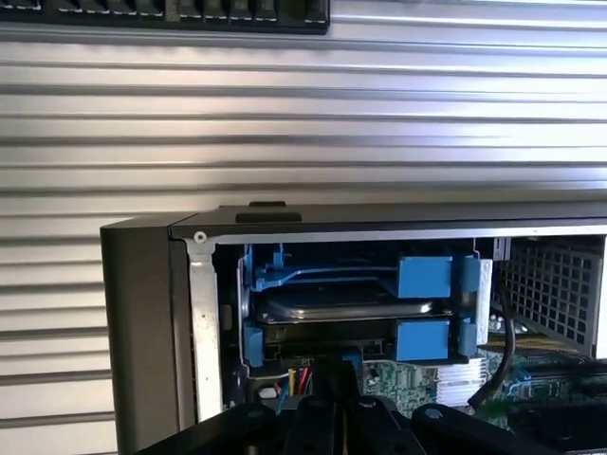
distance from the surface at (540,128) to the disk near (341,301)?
291 mm
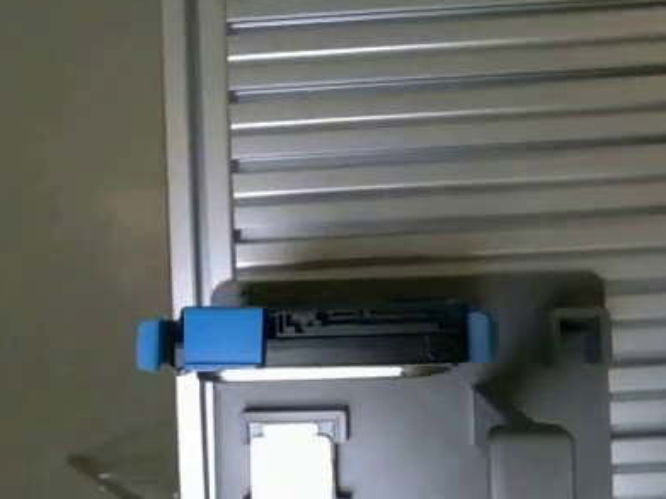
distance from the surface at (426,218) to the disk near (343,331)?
170 mm
